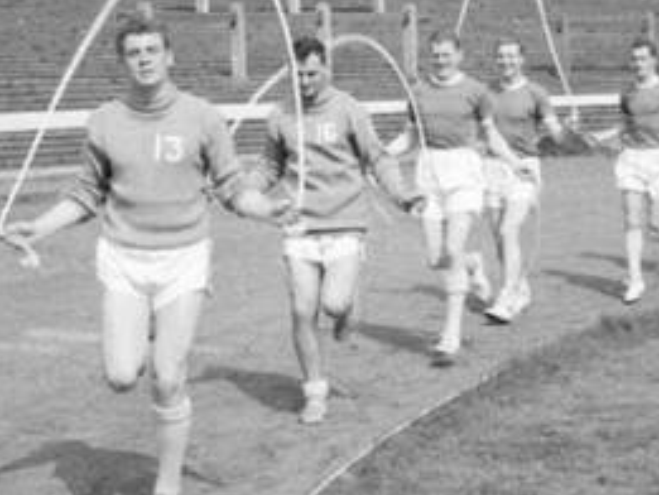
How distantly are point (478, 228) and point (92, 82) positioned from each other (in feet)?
28.5

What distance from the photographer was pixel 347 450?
28.7ft

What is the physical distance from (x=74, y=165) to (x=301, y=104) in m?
13.2

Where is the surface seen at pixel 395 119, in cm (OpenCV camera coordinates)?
(96, -186, 2685)

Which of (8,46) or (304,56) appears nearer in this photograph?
(304,56)

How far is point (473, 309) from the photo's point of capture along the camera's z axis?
13.5m

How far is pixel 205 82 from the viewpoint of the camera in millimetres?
26782

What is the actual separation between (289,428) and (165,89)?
95.5 inches

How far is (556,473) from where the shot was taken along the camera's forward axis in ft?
27.6

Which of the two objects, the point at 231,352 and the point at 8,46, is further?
the point at 8,46

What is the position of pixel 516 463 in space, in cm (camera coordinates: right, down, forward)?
(88, 102, 862)

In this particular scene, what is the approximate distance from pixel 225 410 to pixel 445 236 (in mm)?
2625

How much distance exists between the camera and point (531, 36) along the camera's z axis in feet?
110

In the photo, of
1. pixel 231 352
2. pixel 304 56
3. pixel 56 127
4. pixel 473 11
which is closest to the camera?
pixel 304 56

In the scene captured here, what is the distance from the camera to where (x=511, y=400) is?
10.1 meters

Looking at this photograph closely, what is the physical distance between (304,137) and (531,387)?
2169 mm

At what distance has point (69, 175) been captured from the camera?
21089mm

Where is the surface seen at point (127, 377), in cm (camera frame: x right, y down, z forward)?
(-82, 53, 765)

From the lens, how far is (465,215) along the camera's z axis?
1163cm

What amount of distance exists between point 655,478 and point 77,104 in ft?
57.1

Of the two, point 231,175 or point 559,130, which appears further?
point 559,130

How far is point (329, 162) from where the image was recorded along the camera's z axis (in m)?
9.52

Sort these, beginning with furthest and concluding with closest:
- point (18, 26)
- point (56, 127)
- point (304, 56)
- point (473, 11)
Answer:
1. point (473, 11)
2. point (18, 26)
3. point (56, 127)
4. point (304, 56)
